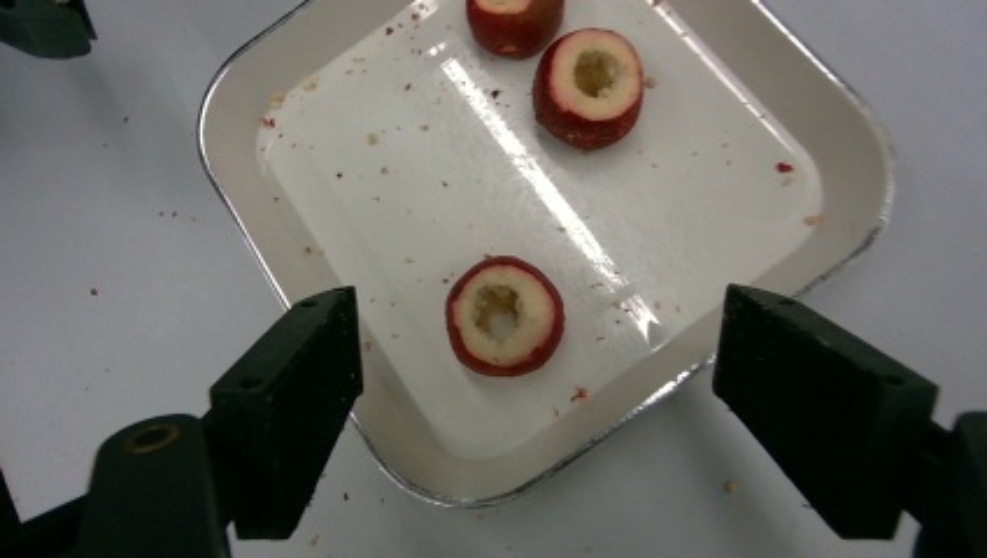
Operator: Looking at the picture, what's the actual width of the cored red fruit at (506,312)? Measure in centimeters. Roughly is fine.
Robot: 3 centimeters
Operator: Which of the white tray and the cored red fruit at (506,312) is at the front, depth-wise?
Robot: the cored red fruit
